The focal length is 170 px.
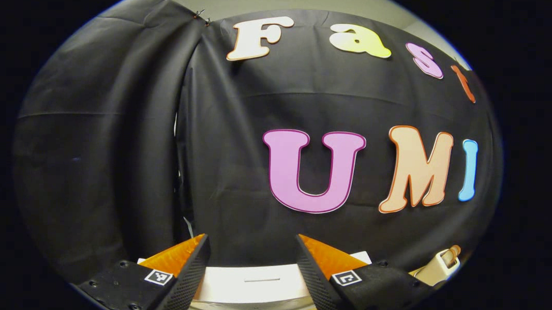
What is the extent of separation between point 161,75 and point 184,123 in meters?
0.210

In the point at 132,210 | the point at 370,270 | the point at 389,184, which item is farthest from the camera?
the point at 389,184

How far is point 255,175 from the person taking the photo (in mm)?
488

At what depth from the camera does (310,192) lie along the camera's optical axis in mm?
468

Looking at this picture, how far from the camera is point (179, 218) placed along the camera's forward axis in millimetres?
443

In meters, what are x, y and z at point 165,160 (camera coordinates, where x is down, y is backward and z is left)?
(0.013, -0.406, 0.322)

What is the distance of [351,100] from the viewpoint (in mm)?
429

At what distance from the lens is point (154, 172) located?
371 millimetres

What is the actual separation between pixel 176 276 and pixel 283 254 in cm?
52.5

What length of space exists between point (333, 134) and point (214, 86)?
0.431 m

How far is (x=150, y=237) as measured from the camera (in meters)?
0.319

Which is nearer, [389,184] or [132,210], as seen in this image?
[132,210]

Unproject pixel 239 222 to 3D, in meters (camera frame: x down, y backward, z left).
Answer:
(0.246, -0.480, 0.113)

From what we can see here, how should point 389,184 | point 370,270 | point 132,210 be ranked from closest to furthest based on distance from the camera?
1. point 370,270
2. point 132,210
3. point 389,184

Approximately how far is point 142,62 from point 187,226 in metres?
0.640

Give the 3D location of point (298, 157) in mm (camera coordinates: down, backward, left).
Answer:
(9, -479, -67)

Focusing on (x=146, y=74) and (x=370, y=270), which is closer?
(x=370, y=270)

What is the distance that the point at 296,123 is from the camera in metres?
0.483

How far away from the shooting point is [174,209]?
42.1 cm

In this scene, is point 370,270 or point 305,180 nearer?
point 370,270

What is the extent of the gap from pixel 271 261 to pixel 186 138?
0.568 meters

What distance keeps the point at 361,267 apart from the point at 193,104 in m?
0.576

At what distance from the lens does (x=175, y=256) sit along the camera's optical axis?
7.9 cm
